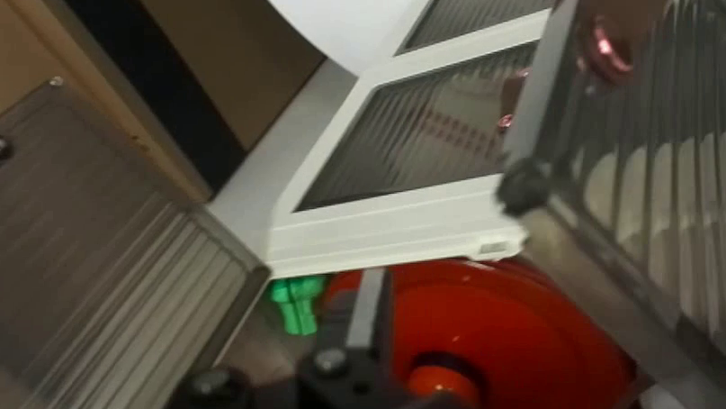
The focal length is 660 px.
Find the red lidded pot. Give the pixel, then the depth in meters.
(x=519, y=322), 0.518 metres
